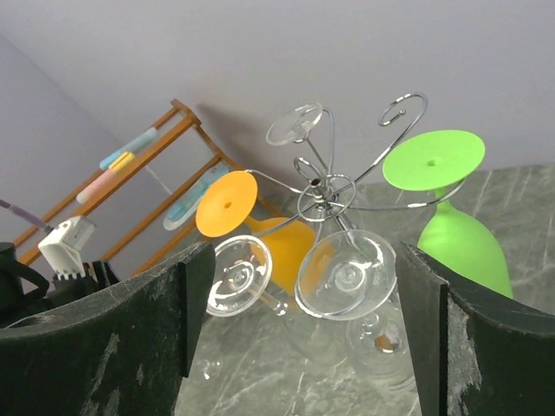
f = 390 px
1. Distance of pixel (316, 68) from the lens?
62.4cm
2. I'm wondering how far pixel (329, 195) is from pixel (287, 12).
35.9cm
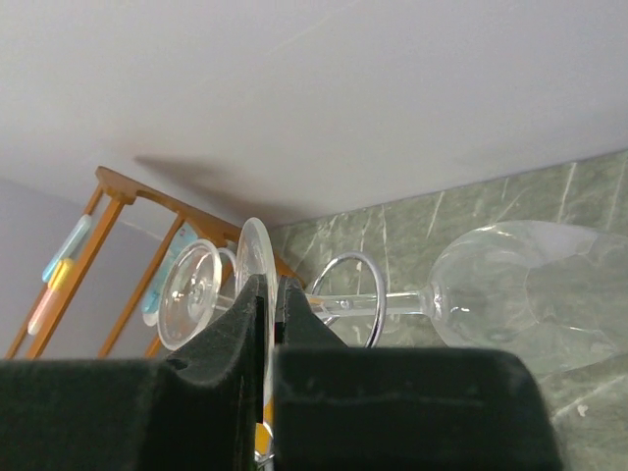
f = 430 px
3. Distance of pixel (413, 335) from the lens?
52.3cm
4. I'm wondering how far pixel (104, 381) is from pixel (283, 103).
44.5cm
